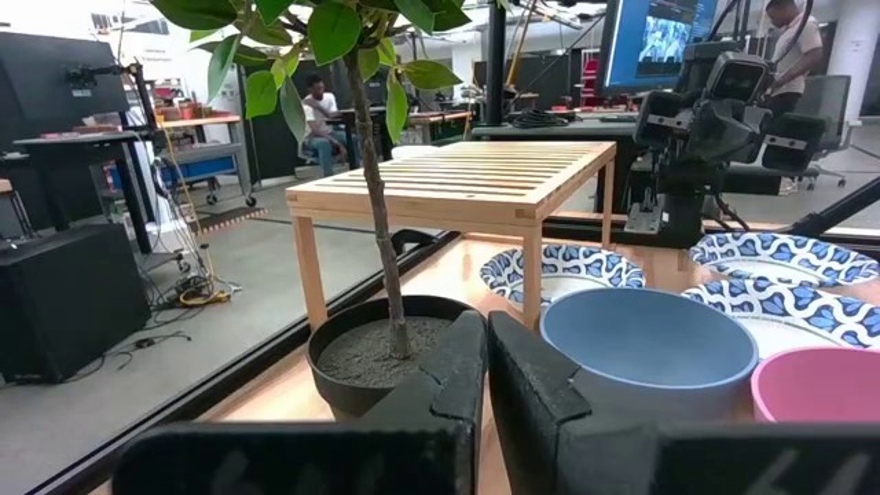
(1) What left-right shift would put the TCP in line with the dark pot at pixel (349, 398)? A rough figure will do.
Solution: Left by 6 cm.
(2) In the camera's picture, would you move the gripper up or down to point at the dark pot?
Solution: Down.
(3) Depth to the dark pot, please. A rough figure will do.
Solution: Approximately 25 cm.
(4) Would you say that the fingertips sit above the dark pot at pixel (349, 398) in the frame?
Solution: Yes.
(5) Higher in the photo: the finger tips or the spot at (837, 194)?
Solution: The spot at (837, 194).
